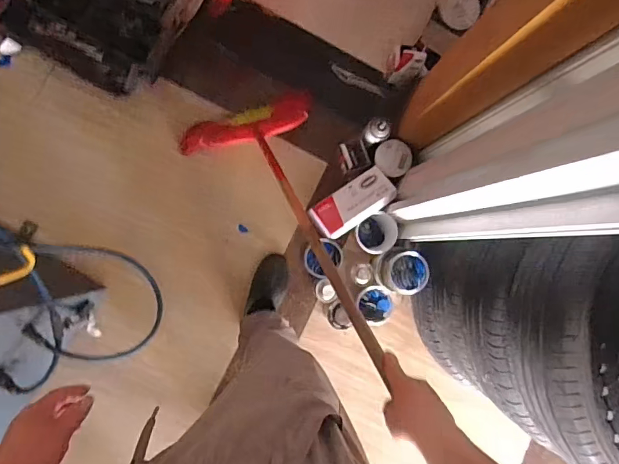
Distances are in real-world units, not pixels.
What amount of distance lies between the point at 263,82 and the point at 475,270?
803 mm

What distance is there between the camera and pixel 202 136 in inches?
47.54

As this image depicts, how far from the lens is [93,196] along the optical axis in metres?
1.312

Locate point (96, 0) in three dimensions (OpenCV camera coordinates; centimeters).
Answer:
(-52.8, -57.6, 113.9)

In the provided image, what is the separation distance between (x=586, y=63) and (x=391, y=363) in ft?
1.650

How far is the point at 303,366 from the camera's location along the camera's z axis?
62.3cm

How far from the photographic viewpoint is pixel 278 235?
130.4 cm

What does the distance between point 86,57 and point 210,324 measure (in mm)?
761

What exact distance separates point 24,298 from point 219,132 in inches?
25.86

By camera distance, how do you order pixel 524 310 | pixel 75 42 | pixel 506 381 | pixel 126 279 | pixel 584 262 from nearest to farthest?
pixel 584 262 → pixel 524 310 → pixel 506 381 → pixel 75 42 → pixel 126 279

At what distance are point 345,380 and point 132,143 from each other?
0.914m

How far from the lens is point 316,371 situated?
0.624m

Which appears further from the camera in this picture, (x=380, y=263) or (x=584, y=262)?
(x=380, y=263)

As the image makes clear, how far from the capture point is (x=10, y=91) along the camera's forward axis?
1.218 metres

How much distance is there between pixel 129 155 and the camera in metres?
1.305

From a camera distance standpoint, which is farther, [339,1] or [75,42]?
[339,1]

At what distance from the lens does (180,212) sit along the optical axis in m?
1.326

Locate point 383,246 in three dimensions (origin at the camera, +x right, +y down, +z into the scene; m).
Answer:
(0.218, 0.042, 1.310)

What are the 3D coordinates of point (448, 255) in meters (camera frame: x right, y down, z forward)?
(0.321, 0.055, 1.019)

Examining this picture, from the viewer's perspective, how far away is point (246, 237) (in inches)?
51.18

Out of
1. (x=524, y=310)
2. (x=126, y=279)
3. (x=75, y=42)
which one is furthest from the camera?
(x=126, y=279)

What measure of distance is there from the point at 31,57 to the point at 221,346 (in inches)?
36.10

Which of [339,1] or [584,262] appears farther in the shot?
[339,1]
